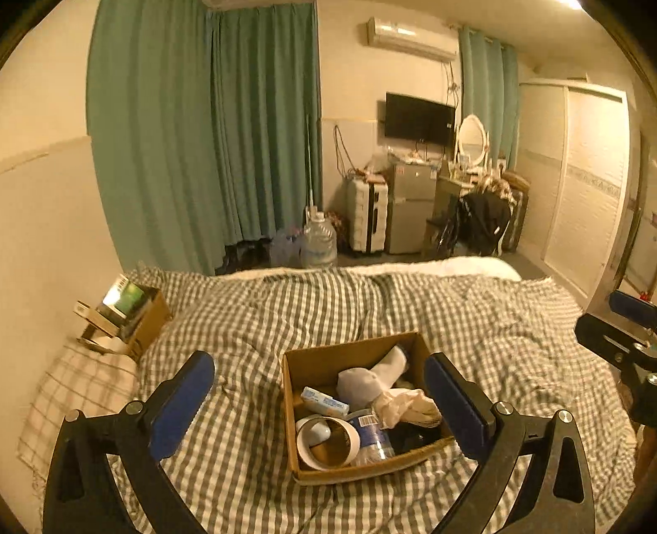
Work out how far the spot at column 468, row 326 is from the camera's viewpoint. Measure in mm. 472 mm or so.
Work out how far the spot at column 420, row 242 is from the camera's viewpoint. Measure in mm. 2217 mm or so.
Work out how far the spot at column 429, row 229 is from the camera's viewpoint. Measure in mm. 1780 mm or so.
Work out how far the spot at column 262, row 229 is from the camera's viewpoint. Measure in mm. 2473 mm or so.
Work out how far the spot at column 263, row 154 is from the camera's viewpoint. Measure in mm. 2109 mm or so.
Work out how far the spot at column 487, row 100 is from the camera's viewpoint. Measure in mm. 1850 mm or so.
